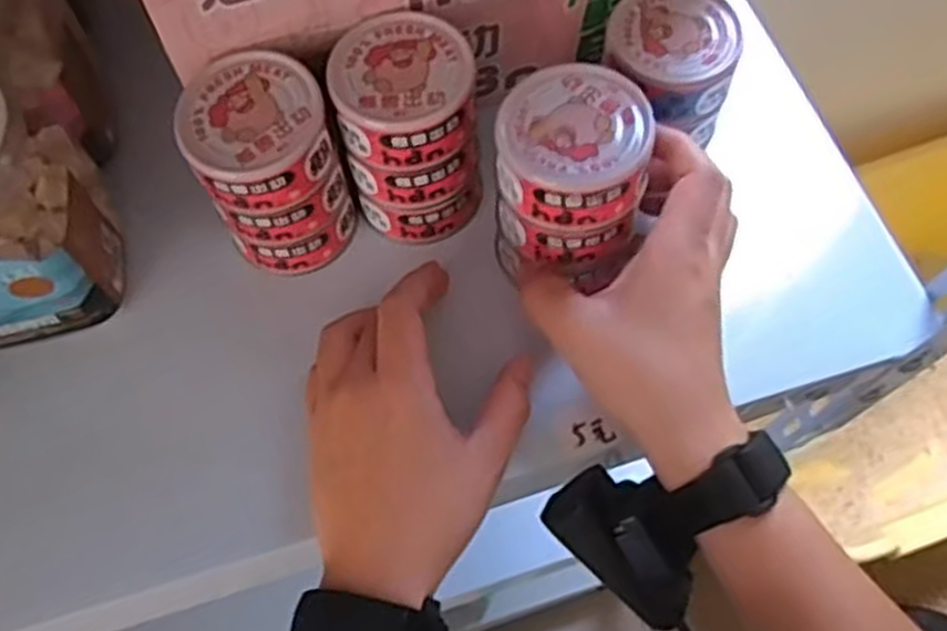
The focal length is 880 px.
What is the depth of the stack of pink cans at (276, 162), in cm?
41.6
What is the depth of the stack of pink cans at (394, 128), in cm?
41.8
